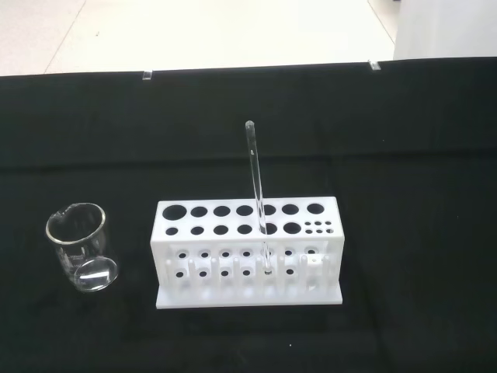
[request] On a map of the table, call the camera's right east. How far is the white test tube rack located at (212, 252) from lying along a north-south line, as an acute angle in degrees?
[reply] 89
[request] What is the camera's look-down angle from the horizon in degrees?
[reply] 41
